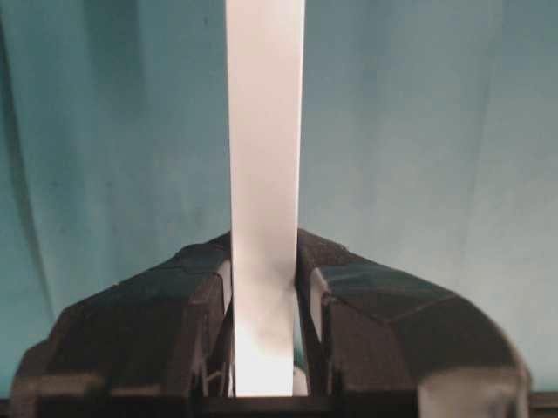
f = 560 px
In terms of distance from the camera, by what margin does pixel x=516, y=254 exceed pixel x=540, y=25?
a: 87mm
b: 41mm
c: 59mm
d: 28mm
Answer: c: 59mm
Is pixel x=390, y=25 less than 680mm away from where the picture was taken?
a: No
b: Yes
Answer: b: Yes
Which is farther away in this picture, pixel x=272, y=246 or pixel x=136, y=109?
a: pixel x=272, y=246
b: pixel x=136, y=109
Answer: b: pixel x=136, y=109
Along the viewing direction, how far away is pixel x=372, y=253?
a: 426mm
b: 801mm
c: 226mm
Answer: a: 426mm
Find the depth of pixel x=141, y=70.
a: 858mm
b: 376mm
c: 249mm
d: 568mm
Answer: b: 376mm
